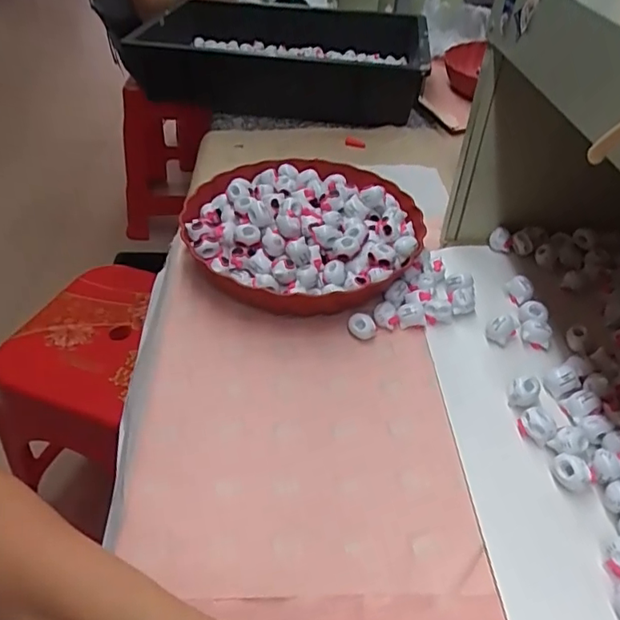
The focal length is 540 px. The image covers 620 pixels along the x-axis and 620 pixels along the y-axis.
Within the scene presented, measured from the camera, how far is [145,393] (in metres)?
0.473

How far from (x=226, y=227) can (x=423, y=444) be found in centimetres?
29.7

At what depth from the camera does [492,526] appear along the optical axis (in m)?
0.382

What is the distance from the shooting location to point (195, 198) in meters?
0.608

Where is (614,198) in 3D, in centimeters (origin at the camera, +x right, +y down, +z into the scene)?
(32.9, -12.1, 58.3)

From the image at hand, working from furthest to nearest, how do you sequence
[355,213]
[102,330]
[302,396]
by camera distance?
[102,330] → [355,213] → [302,396]

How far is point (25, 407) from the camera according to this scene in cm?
76.5

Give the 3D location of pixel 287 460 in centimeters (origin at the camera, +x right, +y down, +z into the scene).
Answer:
(-1.7, 11.4, 41.0)

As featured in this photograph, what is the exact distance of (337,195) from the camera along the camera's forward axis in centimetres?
58.5

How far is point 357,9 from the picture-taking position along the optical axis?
131.3 cm

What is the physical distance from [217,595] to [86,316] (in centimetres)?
68.0

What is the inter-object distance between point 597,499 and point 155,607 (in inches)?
11.60

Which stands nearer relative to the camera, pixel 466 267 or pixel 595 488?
pixel 595 488

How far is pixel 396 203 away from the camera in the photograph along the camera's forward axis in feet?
1.916

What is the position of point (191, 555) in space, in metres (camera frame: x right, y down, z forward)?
(-0.077, 0.159, 0.350)

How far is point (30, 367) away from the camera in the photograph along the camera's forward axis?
78.6 cm

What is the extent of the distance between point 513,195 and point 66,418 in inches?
25.30

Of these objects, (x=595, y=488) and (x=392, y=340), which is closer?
(x=595, y=488)

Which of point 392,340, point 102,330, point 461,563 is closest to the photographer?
point 461,563

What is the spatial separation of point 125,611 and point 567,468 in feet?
0.956

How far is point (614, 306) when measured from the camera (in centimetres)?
50.8

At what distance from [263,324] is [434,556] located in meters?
0.255
